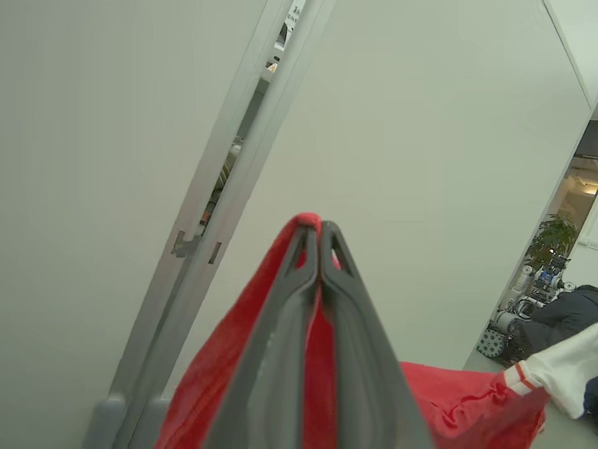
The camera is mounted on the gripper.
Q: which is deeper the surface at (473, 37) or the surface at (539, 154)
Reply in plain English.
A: I think the surface at (539, 154).
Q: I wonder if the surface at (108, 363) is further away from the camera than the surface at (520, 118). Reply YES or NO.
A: NO.
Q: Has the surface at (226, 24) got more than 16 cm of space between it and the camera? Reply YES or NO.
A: YES.
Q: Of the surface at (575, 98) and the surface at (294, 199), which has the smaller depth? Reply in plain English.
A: The surface at (294, 199).
